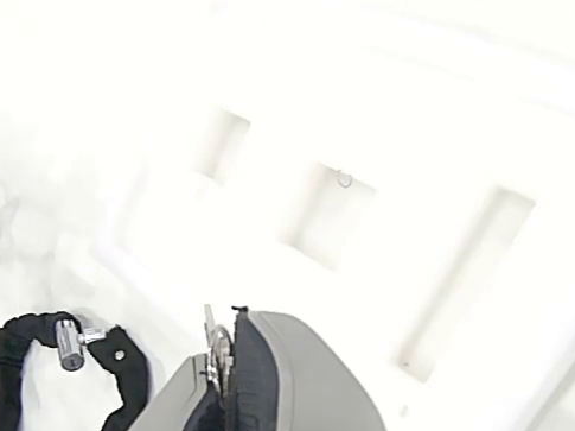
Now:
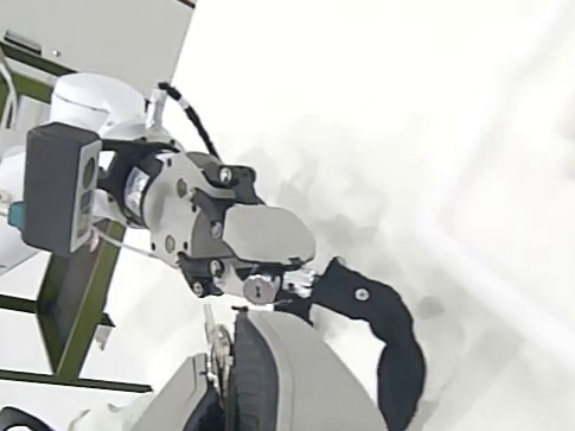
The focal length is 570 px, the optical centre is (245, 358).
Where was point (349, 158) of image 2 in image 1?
[61, 188]
